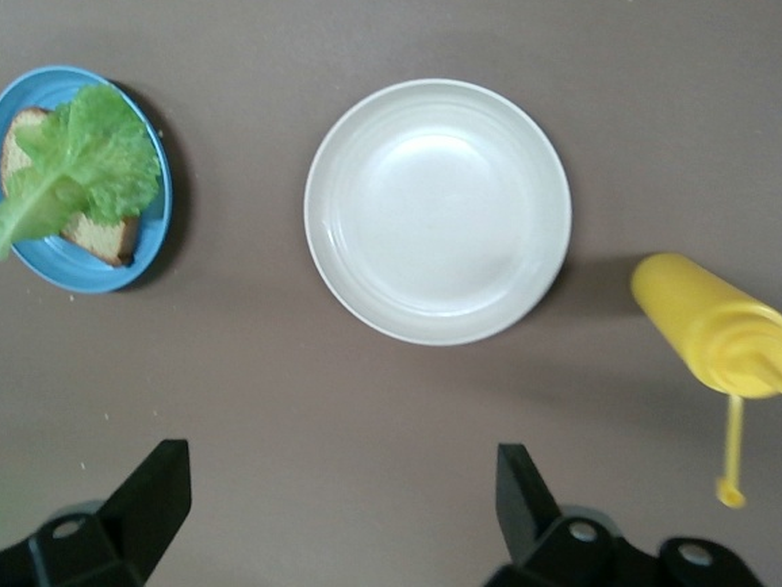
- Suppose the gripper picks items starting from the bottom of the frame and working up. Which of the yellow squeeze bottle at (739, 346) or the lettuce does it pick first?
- The yellow squeeze bottle.
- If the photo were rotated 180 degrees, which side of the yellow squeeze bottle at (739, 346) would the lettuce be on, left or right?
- Right.
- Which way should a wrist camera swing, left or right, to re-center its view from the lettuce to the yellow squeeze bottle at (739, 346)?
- Right.
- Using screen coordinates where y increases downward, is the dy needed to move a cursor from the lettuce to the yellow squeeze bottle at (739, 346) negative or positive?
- Positive.
